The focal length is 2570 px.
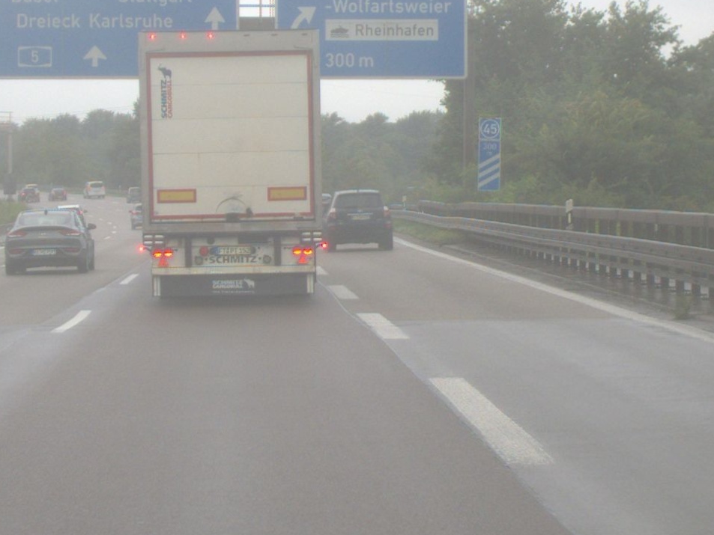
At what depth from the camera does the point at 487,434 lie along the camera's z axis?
675 inches

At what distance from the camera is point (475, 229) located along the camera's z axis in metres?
72.4

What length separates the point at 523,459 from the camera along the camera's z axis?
15.6 m

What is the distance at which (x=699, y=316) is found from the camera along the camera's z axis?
31.5 m

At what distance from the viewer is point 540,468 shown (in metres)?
14.8
